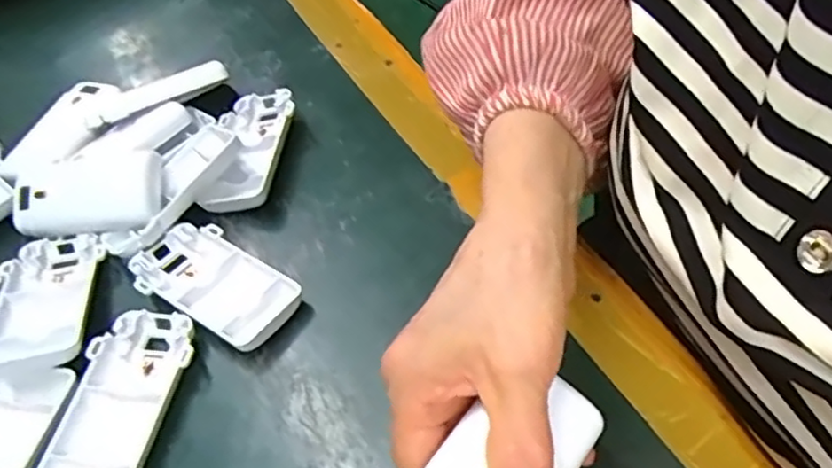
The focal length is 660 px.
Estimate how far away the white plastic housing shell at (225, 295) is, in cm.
35.7
